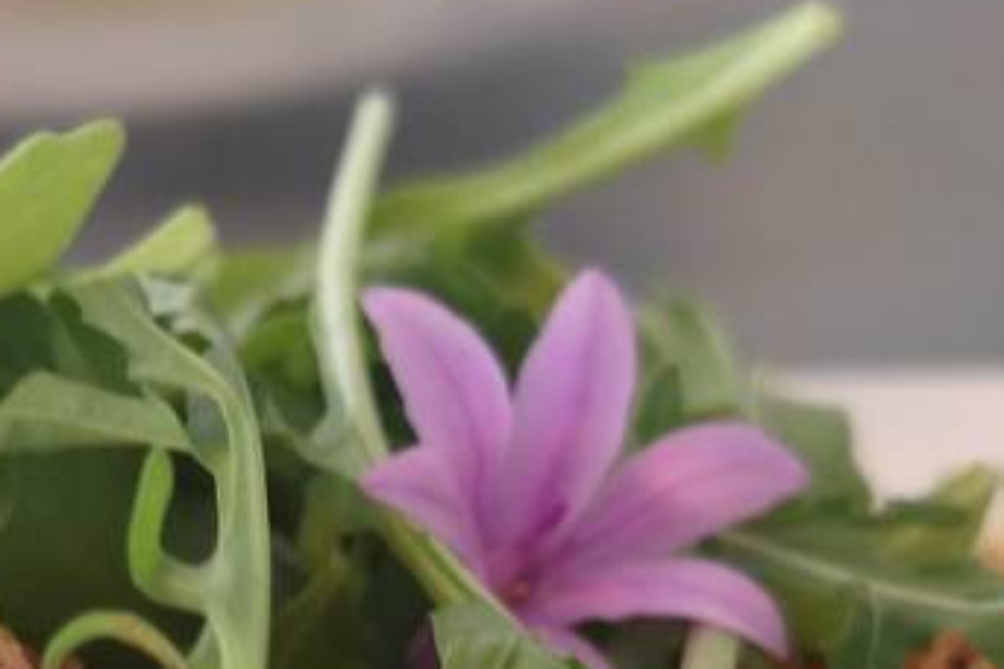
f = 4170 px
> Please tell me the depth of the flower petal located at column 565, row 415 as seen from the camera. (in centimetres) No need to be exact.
21 cm.
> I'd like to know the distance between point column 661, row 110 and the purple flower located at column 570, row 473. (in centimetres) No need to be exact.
5 cm.
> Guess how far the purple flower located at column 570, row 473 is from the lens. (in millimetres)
210 mm.
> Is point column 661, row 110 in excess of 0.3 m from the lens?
No.
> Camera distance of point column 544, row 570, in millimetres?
209 mm.
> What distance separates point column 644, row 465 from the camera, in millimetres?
211 mm.
